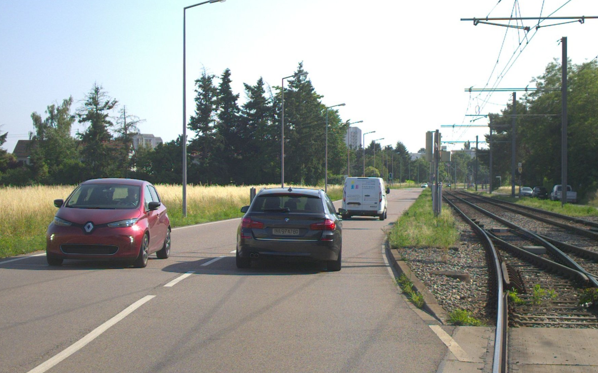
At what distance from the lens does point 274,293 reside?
16.0m

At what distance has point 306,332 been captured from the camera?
38.6 ft

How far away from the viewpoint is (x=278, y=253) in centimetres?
1934

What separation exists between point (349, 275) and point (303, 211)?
57.6 inches

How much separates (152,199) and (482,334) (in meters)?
11.7

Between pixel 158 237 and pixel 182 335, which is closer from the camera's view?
pixel 182 335

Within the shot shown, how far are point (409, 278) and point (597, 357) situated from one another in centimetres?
856

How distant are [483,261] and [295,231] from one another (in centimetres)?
759

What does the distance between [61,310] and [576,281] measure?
10.6 m

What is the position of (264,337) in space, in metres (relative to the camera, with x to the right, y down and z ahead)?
(-0.33, 1.46, 11.29)

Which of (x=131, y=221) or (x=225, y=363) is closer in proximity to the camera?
(x=225, y=363)

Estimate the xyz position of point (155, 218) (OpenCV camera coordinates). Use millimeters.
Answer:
(-2590, 564, 20960)

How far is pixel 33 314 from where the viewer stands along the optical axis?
41.5 feet

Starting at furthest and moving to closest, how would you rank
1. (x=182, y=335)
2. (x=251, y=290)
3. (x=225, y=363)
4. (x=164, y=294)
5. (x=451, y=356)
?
(x=251, y=290) > (x=164, y=294) > (x=182, y=335) > (x=451, y=356) > (x=225, y=363)

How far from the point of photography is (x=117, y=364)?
30.5 feet

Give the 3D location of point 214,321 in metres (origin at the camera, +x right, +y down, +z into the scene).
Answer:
(-0.91, 1.44, 12.51)

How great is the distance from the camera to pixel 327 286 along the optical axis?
17611 mm

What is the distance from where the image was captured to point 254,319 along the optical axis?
41.9 ft

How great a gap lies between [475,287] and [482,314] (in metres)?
3.90

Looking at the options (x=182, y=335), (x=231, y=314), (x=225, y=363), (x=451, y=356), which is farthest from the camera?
(x=231, y=314)

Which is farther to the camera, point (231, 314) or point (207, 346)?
point (231, 314)

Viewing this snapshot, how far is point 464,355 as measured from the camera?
34.2 feet

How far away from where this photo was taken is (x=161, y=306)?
13920mm
